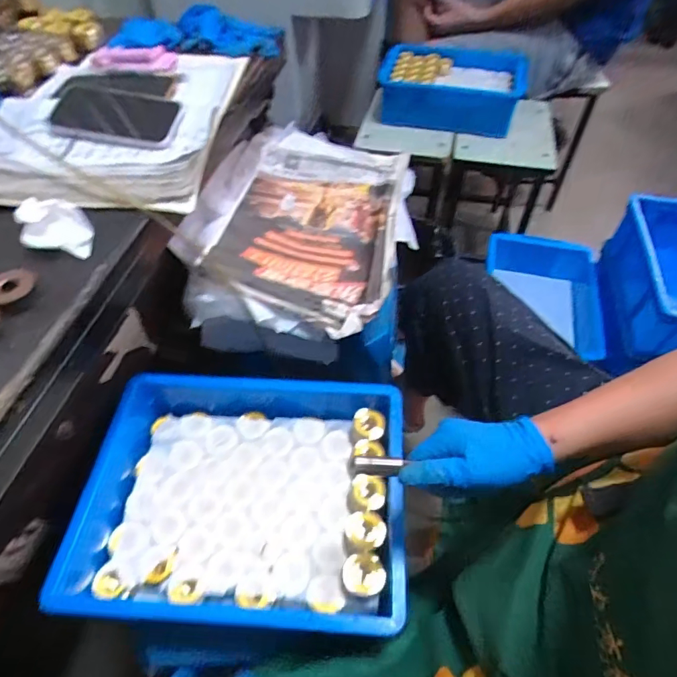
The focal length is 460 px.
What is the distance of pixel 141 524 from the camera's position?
52.5cm

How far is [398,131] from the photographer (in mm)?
1116

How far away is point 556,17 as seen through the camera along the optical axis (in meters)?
1.08

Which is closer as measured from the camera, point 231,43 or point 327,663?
point 327,663

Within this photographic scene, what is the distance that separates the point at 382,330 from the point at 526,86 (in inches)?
31.26

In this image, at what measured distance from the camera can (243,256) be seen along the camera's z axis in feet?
2.08

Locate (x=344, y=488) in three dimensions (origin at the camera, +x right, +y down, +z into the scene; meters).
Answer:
(0.007, 0.182, 0.551)

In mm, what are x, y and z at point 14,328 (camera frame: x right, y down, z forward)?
(-268, -9, 377)

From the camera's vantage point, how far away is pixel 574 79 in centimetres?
118.7

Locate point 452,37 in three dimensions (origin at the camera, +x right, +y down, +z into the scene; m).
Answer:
(0.283, -0.748, 1.133)

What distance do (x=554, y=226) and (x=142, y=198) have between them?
1.64 meters

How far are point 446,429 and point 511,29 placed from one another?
113.8 centimetres

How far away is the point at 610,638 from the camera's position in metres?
0.32

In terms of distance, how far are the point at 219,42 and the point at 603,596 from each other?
82.6 centimetres

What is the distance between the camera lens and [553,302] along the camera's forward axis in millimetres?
1100

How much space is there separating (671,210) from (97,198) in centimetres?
101.7

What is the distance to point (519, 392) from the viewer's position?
0.53m

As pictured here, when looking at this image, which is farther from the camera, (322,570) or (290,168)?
(290,168)

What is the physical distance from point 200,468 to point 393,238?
438mm

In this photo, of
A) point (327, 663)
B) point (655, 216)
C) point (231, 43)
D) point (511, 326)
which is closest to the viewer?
point (327, 663)

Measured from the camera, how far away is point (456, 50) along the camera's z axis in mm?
1121

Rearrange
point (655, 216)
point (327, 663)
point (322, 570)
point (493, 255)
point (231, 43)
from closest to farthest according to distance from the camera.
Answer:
point (327, 663) → point (322, 570) → point (231, 43) → point (655, 216) → point (493, 255)
